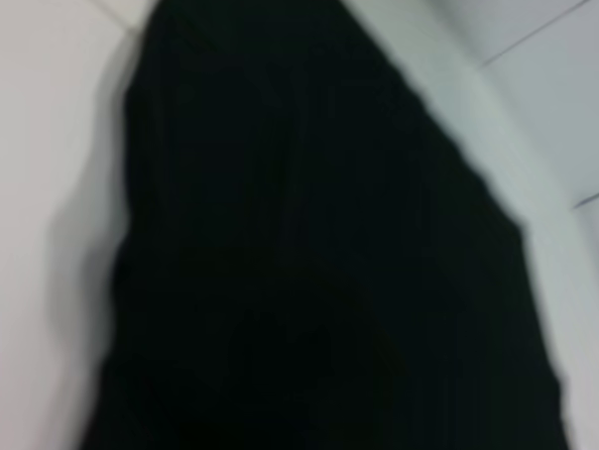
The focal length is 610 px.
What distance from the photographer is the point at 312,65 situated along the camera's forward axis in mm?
462

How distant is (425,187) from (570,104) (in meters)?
0.60

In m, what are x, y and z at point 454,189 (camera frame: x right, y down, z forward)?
(0.154, -0.036, 0.614)

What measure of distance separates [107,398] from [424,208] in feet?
1.21

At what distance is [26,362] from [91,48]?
14.8 centimetres

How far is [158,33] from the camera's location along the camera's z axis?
1.043 feet

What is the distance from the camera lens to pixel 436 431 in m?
0.37

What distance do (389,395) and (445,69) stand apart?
0.59 metres

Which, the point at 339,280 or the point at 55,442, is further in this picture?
the point at 339,280

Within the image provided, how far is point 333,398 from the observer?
0.30 metres

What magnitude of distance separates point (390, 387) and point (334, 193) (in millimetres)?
127

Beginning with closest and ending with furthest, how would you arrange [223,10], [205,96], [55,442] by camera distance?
1. [55,442]
2. [205,96]
3. [223,10]

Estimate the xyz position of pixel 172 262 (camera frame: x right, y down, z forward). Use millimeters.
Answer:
(-50, 15, 242)

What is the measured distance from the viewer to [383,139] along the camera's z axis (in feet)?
1.69

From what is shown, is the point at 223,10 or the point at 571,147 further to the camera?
the point at 571,147

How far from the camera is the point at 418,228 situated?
19.36 inches

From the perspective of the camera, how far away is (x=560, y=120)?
1.04 meters

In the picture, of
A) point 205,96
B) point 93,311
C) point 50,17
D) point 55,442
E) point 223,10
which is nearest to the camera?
point 55,442

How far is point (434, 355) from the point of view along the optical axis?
0.42m

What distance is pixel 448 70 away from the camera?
841mm

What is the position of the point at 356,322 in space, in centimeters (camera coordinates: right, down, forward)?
(3.3, 5.6, 35.1)

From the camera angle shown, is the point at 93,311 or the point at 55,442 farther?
the point at 93,311

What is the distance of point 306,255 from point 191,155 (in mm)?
89
